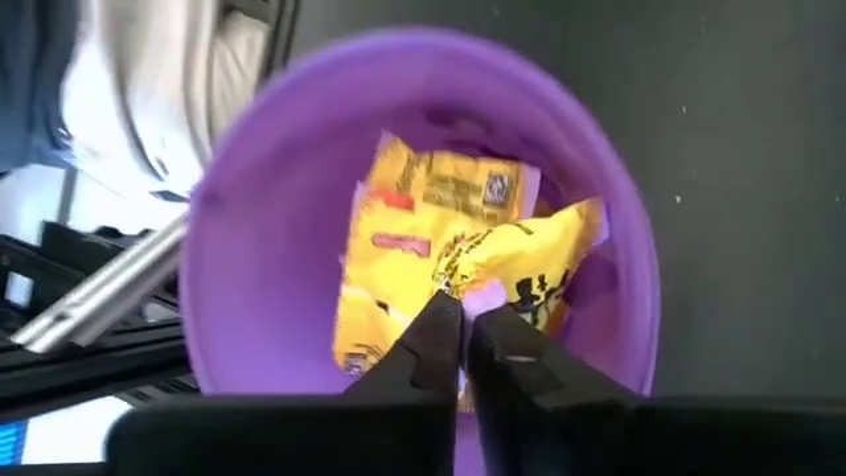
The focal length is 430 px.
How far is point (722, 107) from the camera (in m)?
0.188
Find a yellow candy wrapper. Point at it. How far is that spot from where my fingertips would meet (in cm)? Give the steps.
Where the fingertips would meet: at (464, 309), depth ≈ 10.9 cm
Yellow candy wrapper: at (485, 187), depth ≈ 14.4 cm
Forward = object depth - fingertip depth = 14.4 - 10.9 = 3.5 cm
Right of the fingertips ≈ 1.1 cm
Down from the fingertips ≈ -3.5 cm
Distance = sqrt(forward^2 + right^2 + down^2) = sqrt(3.5^2 + 1.1^2 + (-3.5)^2) = 5.1 cm
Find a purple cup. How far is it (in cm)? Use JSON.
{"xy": [430, 85], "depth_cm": 14.2}
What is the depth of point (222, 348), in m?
0.151
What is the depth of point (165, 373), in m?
0.227
